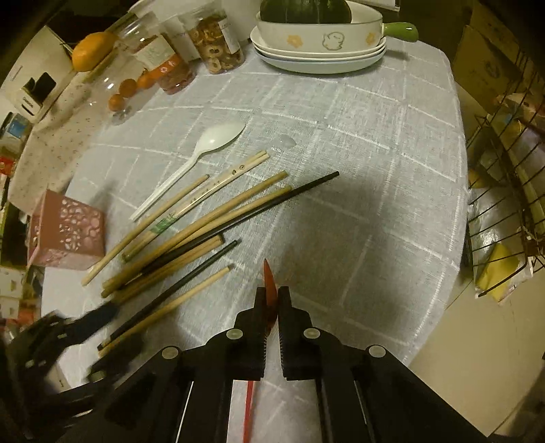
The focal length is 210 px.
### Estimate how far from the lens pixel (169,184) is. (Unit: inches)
7.5

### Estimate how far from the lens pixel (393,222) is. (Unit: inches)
5.5

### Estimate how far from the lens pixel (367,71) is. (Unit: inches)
6.8

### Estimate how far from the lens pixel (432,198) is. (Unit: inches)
5.3

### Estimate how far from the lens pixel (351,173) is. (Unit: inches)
6.1

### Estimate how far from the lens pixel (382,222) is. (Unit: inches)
5.6

